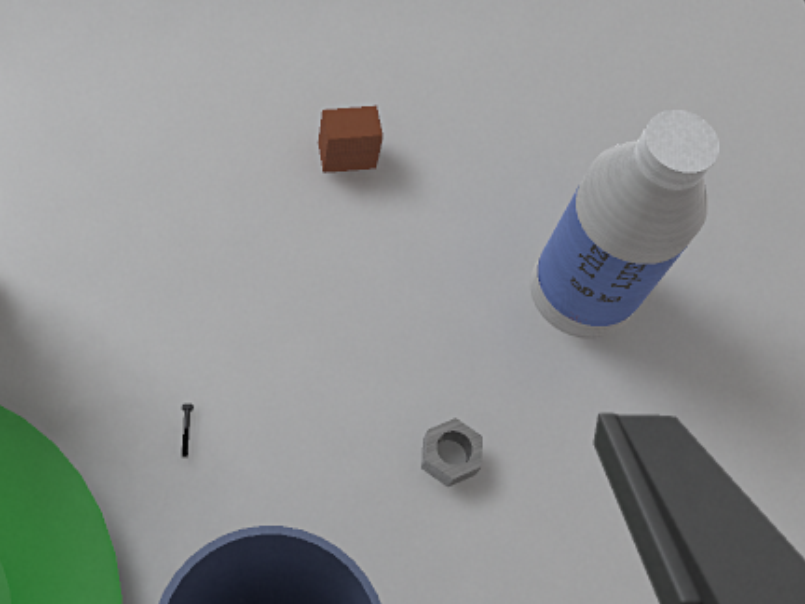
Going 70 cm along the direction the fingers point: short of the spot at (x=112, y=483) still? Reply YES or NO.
NO
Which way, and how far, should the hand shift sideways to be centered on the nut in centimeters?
7 right
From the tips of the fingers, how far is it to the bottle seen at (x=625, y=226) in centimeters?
36
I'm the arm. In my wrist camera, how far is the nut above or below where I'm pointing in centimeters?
22 down
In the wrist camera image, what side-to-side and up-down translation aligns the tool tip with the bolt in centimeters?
5 left / 22 down
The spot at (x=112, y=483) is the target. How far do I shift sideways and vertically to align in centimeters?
9 left / 23 down
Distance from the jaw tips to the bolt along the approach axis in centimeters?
32
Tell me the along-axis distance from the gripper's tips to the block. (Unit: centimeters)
42
